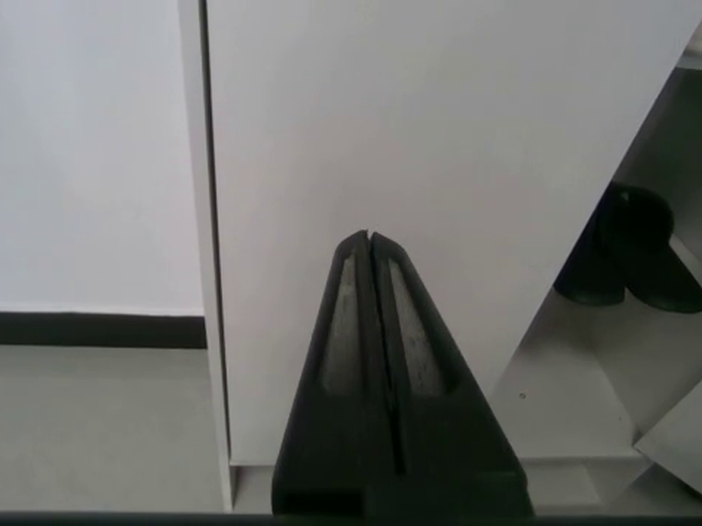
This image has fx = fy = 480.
The distance from the camera to point x=22, y=313 is twenty-one inches.
distance from point x=106, y=34 to point x=22, y=313 is roughly fourteen inches
From where the picture was taken, point x=106, y=34 is about fifteen inches away.
Between point x=43, y=22 and point x=252, y=133, the distance is twelve inches.
Measured from the camera, point x=231, y=455 sits behind point x=252, y=133 by seven inches.
In terms of distance to the camera, between point x=233, y=159 and point x=43, y=22 the larger belongs to point x=43, y=22.
In the real scene, point x=233, y=159 and point x=44, y=209 are separated by fourteen inches, point to point.
Looking through the camera, point x=44, y=209 is about eighteen inches away.
